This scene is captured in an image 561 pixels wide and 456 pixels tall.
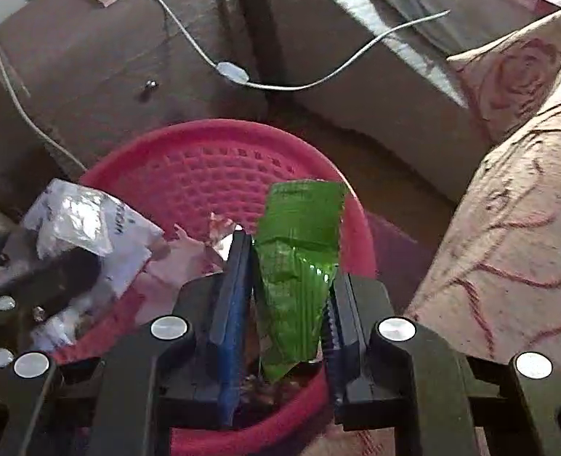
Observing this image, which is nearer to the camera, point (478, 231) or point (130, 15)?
point (478, 231)

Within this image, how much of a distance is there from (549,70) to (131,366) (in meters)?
0.313

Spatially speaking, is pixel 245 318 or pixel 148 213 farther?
pixel 148 213

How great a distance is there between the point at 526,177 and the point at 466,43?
1.654 ft

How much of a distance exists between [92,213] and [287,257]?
101 mm

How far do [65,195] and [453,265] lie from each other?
15.5cm

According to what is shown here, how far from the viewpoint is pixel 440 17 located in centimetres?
57.2

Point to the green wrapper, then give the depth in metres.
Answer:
(295, 284), 0.102 metres

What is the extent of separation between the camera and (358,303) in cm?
9.4

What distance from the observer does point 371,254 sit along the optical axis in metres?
0.219

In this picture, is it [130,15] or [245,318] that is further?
[130,15]

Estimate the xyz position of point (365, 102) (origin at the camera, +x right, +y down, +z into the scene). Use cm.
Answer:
(15.3, -22.1, 76.8)

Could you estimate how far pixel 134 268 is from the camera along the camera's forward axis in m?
0.182

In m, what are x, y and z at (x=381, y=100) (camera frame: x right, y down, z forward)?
(0.174, -0.214, 0.728)

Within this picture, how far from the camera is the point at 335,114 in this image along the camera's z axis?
2.888ft

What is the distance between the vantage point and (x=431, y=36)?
601 millimetres

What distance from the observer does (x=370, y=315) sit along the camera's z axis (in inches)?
3.57

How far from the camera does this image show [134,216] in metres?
0.180
